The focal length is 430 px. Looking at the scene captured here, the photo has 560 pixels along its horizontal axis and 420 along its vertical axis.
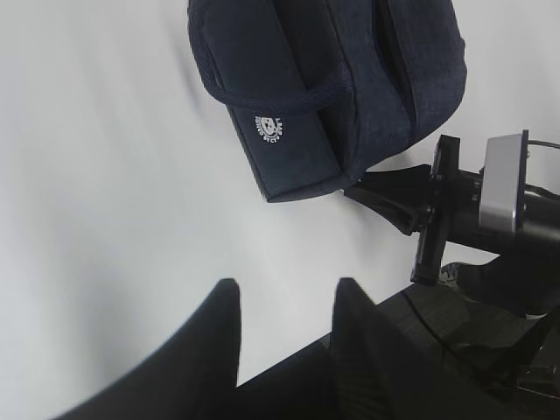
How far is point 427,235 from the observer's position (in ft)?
1.198

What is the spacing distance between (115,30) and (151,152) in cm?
12.5

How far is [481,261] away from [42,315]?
0.521 meters

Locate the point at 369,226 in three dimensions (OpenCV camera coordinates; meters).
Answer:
(0.108, 0.037, 0.520)

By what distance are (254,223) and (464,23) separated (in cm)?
43.0

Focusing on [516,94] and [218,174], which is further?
[516,94]

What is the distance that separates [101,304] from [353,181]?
0.833ft

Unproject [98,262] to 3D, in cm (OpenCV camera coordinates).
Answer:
(-16.7, 6.2, 39.9)

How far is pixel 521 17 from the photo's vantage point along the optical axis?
2.199ft

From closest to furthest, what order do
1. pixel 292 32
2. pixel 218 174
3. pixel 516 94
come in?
pixel 292 32 → pixel 218 174 → pixel 516 94

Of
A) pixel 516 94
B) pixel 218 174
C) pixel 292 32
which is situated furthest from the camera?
pixel 516 94

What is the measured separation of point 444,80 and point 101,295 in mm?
349

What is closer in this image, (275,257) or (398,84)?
(398,84)

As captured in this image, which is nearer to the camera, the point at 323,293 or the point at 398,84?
the point at 398,84

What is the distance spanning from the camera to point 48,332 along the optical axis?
0.378m

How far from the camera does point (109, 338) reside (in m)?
0.396

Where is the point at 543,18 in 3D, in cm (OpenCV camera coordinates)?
(42.0, -28.2, 69.1)

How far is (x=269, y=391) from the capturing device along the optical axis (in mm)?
449

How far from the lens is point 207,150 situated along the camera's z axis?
0.452 metres

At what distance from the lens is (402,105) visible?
316mm

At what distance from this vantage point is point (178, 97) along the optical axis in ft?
1.462

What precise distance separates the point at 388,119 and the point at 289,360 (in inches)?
11.27

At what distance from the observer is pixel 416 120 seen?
32.7 cm
